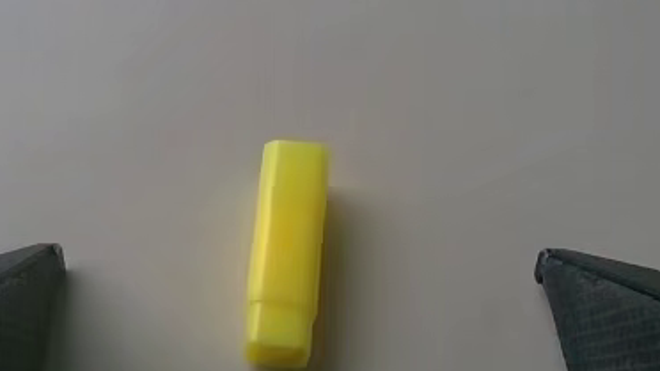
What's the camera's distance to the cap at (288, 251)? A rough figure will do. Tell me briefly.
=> Looks like 9 cm.
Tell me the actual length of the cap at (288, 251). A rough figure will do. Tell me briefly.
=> About 3 cm, I think.
